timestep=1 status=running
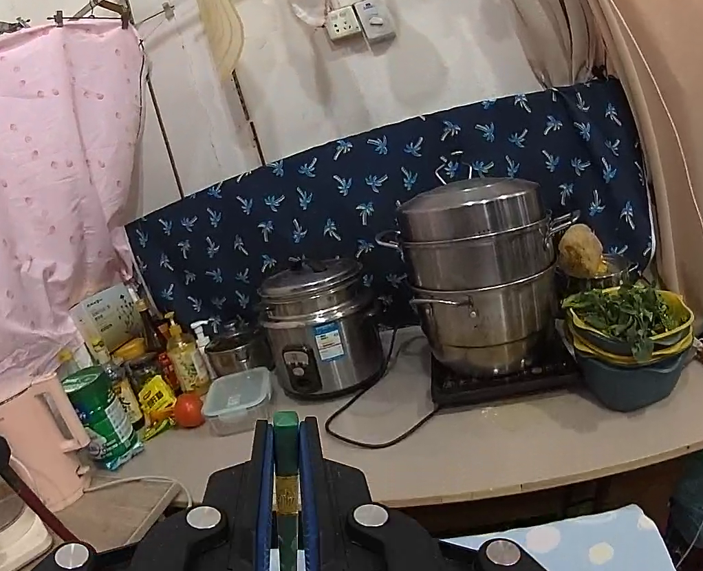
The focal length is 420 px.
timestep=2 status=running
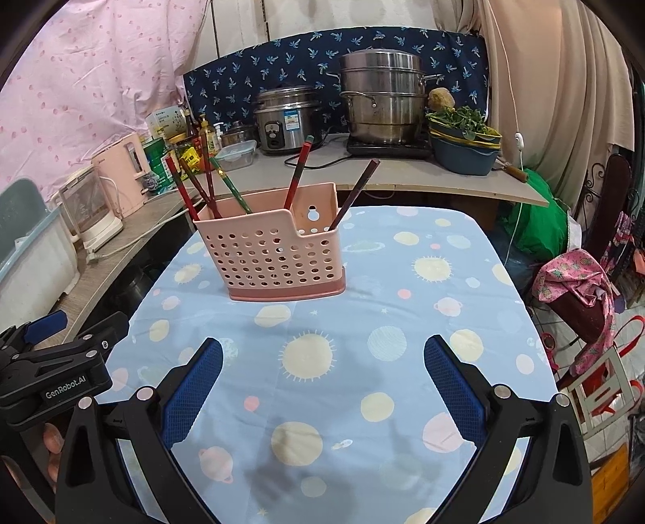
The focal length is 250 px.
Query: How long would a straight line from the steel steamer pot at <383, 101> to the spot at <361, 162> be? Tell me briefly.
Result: 21.1 centimetres
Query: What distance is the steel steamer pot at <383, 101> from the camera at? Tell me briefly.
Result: It's roughly 59.9 centimetres from the lens.
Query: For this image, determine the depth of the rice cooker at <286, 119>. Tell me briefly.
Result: Its depth is about 75.3 centimetres.
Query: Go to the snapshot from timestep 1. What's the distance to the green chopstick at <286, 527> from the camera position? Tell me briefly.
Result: It's about 10.8 centimetres away.
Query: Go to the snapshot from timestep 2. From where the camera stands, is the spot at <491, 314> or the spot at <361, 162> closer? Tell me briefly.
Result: The spot at <491, 314> is nearer.
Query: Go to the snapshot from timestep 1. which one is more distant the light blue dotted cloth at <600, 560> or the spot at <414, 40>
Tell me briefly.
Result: Probably the spot at <414, 40>.
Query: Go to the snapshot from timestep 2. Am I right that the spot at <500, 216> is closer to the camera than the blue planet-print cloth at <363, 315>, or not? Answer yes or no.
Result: No
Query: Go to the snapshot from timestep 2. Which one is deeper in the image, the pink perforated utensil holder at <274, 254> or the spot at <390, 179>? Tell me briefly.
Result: The spot at <390, 179>, I'd say.
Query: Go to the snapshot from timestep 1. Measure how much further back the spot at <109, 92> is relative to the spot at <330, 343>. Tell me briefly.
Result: I'd say 17.8 centimetres.
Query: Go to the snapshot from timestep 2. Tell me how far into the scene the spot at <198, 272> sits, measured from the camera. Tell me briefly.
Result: Around 44.9 centimetres.
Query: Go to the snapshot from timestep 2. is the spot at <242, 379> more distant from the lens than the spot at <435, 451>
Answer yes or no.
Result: Yes
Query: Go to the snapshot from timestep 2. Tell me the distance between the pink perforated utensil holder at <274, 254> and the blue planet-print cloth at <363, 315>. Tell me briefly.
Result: Just about 14.0 centimetres.
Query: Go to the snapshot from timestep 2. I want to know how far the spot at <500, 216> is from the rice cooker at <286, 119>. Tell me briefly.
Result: Close to 83.7 centimetres.
